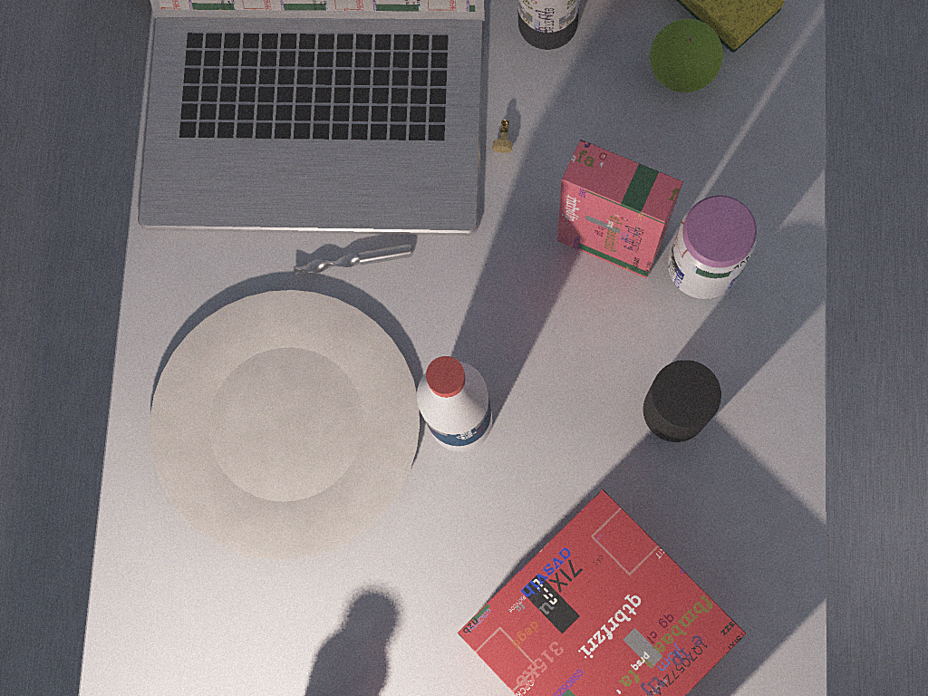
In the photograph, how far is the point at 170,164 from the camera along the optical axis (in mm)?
1307

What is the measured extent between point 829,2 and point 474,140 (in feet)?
4.097

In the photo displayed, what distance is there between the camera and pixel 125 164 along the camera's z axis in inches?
90.76

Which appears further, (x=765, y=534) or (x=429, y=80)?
(x=429, y=80)

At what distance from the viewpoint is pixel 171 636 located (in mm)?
1224

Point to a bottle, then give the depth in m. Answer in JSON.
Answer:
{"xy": [455, 404], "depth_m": 1.073}

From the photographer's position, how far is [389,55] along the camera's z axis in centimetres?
131.8

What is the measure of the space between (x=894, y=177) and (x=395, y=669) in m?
1.416

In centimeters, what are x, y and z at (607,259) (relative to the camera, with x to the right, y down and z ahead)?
(13.7, -8.4, 126.8)

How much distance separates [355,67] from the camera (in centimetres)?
131.9

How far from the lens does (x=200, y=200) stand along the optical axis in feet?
4.258

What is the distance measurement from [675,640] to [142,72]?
1.603 metres

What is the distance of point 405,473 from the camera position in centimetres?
123.0

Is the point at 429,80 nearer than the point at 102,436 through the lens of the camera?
Yes

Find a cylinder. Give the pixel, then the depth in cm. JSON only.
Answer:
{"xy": [681, 401], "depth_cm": 115.6}

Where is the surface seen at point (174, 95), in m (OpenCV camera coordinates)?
(-0.289, -0.252, 1.322)

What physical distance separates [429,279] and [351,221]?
0.310 feet

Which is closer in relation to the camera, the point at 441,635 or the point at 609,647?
the point at 609,647

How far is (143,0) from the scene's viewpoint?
2.368 meters
